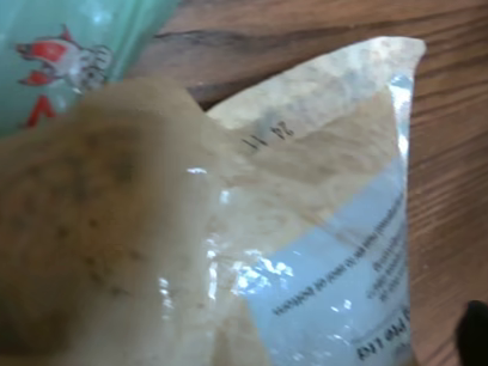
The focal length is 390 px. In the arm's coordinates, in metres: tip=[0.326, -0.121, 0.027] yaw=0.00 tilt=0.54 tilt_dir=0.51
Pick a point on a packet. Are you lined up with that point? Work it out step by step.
Packet: pixel (17, 35)
Where the gripper would land: (221, 260)
Offset right in the picture ≈ -0.048 m
Offset up in the picture ≈ 0.063 m
Picture right, in the arm's axes = (cos(yaw), sin(yaw)) = (cos(0.00), sin(0.00)) = (1.000, 0.000)
Picture up, in the arm's axes = (-sin(yaw), cos(yaw)) = (0.000, 1.000)
Move = offset right * picture right + offset up * picture up = -0.048 * (1.000, 0.000) + 0.063 * (0.000, 1.000) = (-0.048, 0.063) m
Target = tip + move = (0.326, -0.121) + (-0.048, 0.063) = (0.278, -0.058) m
Length of the move = sqrt((-0.048)^2 + 0.063^2) = 0.079 m
Lined up (within 0.02 m)? 0.079 >= 0.02, so no
